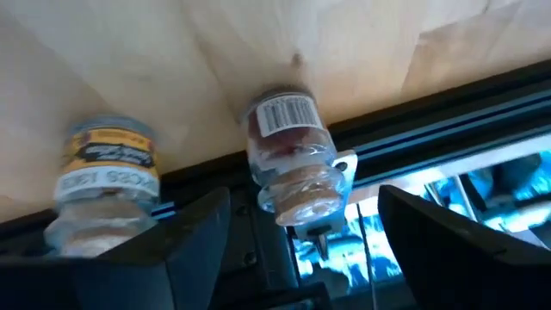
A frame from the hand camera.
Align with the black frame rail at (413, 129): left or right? right
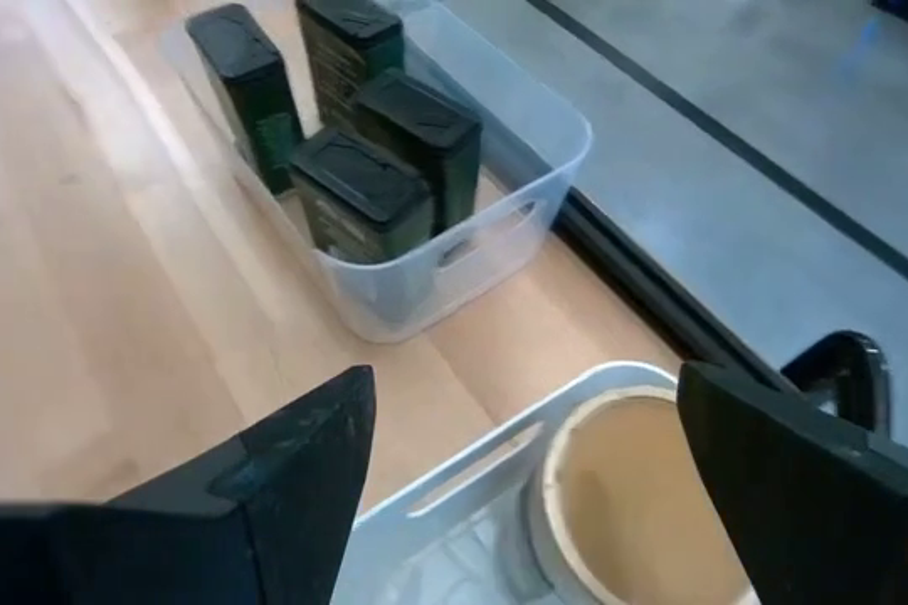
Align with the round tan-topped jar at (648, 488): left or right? right
